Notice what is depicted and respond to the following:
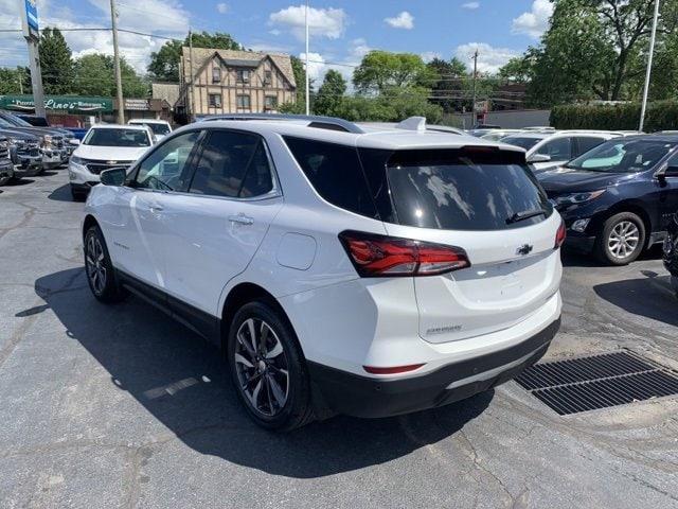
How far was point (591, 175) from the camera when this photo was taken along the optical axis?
297 inches

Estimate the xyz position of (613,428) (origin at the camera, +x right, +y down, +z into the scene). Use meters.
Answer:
(1.70, 1.08, 3.36)

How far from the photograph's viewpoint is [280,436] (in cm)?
313

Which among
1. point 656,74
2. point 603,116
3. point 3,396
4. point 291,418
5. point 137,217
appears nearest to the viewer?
point 291,418

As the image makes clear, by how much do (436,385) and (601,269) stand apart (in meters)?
5.27

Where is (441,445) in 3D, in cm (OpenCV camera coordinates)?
(58, 109, 310)

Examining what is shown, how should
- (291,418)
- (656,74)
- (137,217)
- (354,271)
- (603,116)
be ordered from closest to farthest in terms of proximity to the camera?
(354,271), (291,418), (137,217), (603,116), (656,74)

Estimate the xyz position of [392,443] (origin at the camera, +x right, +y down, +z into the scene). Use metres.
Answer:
(0.31, 1.08, 3.11)

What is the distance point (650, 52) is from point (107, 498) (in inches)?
1269

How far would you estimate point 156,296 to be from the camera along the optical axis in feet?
13.7

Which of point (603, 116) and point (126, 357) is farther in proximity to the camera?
point (603, 116)

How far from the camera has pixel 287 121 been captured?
3467 mm

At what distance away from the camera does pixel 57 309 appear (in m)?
5.18

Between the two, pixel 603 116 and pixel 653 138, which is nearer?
pixel 653 138

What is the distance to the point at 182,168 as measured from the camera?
4.03 metres

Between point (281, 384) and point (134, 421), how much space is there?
97cm

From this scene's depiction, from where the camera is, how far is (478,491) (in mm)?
2711

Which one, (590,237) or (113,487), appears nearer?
(113,487)

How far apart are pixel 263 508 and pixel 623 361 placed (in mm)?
3212

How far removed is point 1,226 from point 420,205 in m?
8.84

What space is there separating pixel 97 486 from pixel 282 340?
3.72 ft

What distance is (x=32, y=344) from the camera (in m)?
4.36

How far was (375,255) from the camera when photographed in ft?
8.09
